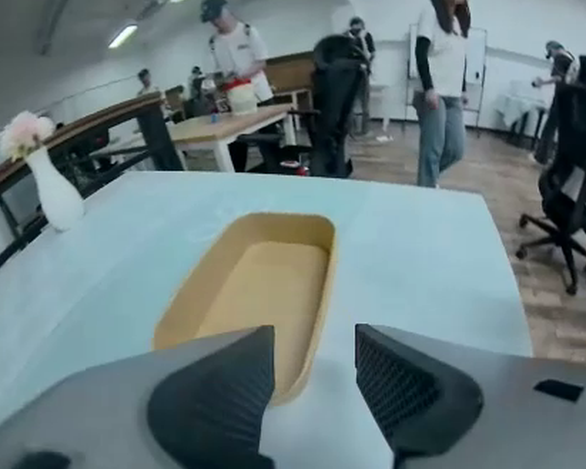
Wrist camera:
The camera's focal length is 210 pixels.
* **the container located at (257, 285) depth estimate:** 198 millimetres.
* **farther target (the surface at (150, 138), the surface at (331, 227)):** The surface at (150, 138).
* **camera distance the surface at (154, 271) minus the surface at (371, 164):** -1955 millimetres.
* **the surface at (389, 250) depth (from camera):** 208 millimetres.
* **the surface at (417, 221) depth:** 234 millimetres.
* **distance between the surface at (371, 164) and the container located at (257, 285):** 2329 millimetres.
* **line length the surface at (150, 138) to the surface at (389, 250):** 1085 millimetres.
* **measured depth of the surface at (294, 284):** 194 millimetres.
